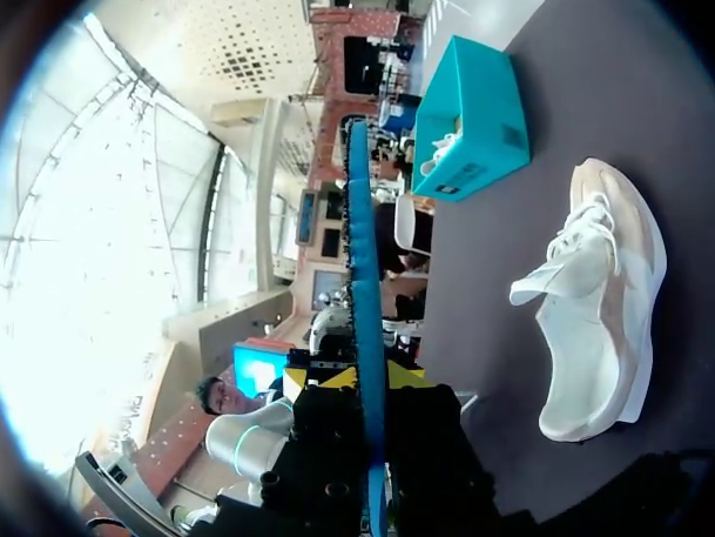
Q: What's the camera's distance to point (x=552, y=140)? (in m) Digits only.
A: 0.259
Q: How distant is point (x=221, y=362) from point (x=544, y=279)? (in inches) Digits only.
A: 298.5
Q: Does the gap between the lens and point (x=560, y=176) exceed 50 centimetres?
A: no
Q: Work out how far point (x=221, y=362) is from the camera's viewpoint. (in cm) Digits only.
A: 595.2
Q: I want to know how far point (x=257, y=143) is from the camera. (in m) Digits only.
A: 6.293
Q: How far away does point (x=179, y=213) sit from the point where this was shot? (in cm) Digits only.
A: 572.0
